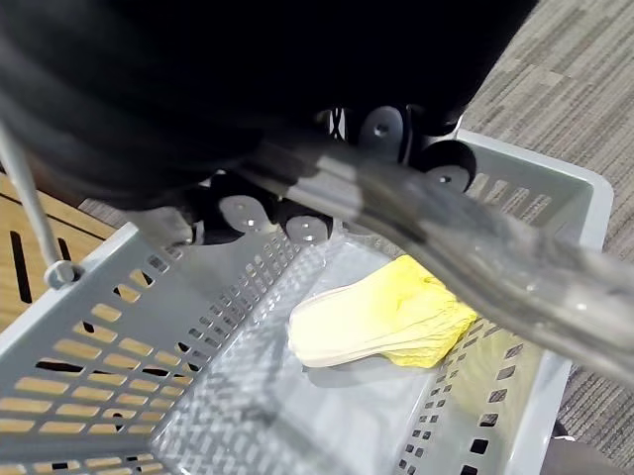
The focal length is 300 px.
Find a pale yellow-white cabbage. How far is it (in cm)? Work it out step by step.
Pixel: (381, 323)
Edge pixels: (359, 280), (399, 365)
Size in the image = √((399 - 359)² + (365 - 280)²) = 94 px
Real size ≈ 9.0 cm
Depth = focal length × real size / size in the image = 300 × 9.0 / 94 = 28.7 cm
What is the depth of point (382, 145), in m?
0.073
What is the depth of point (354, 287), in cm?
31.0
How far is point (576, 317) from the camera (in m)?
0.063
